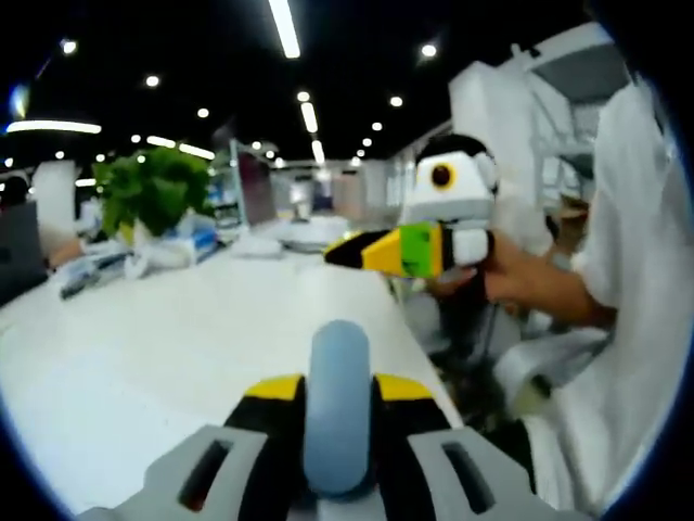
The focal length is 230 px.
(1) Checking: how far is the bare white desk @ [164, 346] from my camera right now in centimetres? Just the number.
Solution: 14.2
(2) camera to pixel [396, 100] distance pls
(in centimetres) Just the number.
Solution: 301.7
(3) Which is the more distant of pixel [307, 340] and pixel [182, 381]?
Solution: pixel [307, 340]
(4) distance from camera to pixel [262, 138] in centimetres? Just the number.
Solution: 465.3
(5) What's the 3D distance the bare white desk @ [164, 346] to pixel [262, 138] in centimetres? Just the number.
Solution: 581.2
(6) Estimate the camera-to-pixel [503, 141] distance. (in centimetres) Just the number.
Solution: 151.7
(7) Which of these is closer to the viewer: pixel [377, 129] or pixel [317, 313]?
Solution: pixel [317, 313]
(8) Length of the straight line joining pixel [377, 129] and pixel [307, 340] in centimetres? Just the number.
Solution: 567.3
